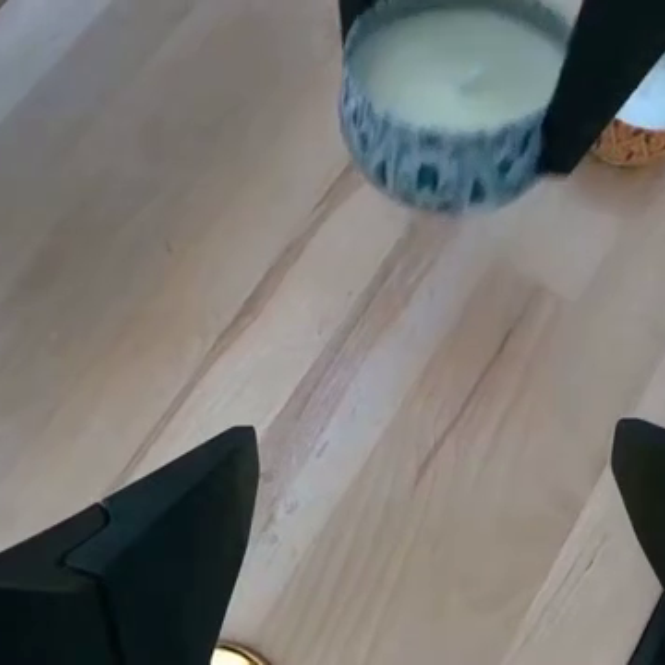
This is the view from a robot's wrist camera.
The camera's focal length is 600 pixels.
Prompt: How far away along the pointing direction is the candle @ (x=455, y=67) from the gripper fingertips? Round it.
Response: about 7 centimetres

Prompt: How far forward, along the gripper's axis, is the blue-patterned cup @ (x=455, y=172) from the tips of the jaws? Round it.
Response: about 5 centimetres

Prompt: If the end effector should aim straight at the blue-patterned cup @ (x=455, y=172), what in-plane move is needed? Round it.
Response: right by 1 centimetre; up by 4 centimetres

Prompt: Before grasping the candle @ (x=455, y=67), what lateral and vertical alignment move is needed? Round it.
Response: right by 1 centimetre; up by 7 centimetres

